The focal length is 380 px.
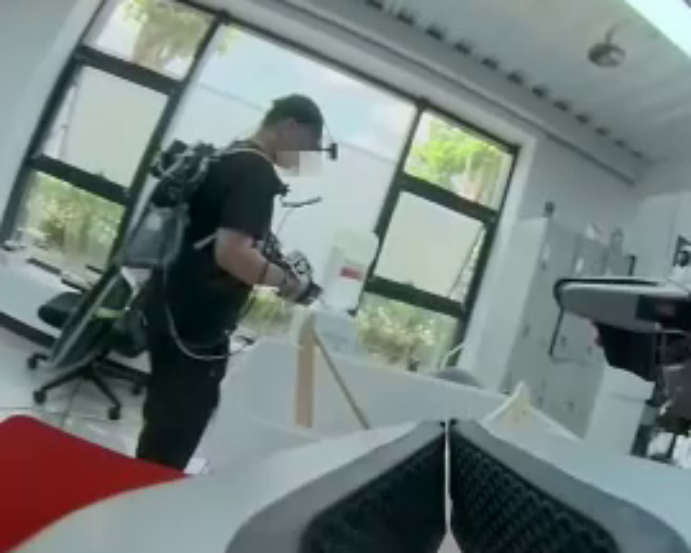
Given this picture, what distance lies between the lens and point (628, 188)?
9.961 ft

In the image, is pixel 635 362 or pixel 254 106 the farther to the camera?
pixel 254 106

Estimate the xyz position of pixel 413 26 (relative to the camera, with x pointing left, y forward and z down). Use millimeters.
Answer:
(-423, 2505, -1846)

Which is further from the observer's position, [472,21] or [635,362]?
[472,21]

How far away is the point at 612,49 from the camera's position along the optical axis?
55.96 inches

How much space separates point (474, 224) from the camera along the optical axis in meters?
3.152

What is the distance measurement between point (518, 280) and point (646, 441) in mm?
2203

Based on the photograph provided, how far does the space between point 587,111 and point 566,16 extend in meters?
1.112

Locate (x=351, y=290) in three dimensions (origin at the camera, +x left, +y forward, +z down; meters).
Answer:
(-0.037, 2.457, 0.089)

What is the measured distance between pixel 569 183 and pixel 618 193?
0.629 meters

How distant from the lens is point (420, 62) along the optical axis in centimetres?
259.0

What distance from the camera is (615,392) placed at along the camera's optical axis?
8.465 ft

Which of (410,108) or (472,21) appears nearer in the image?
(472,21)

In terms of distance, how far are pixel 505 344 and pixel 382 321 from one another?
3.396ft

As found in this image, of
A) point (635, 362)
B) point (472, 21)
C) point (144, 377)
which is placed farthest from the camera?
point (144, 377)

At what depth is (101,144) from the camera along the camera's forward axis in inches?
108.09

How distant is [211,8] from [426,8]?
5.541ft

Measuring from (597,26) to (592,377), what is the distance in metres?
2.528

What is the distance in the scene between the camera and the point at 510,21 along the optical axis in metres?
2.031

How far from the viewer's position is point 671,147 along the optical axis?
247.0 cm

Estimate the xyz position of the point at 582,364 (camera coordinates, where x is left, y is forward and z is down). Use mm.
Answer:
(-1724, 2540, 716)

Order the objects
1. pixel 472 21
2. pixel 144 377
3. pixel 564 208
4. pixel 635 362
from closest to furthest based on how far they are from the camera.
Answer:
pixel 635 362 → pixel 472 21 → pixel 144 377 → pixel 564 208

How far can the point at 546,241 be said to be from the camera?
242.9 centimetres
